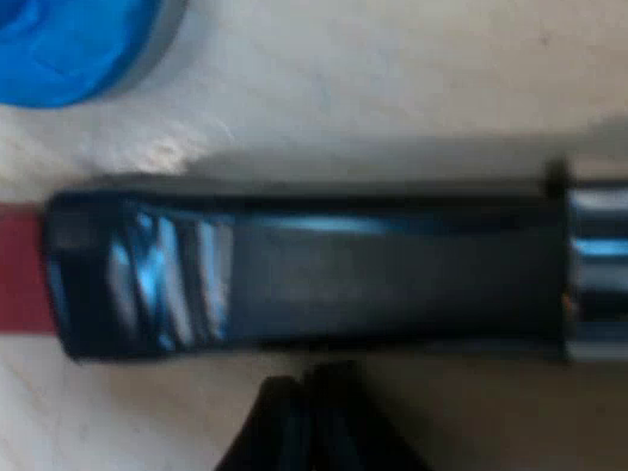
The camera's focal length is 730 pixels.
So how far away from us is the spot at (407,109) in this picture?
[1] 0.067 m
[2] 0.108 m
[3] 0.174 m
2
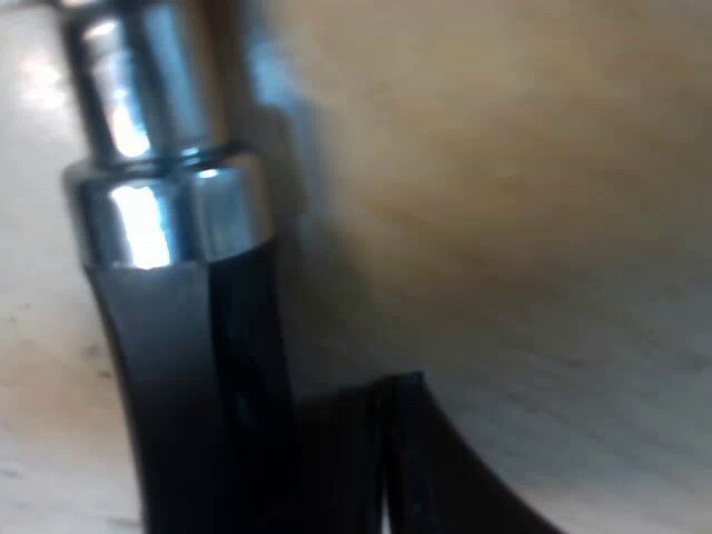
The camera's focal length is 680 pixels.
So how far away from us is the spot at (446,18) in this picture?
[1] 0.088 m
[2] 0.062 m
1
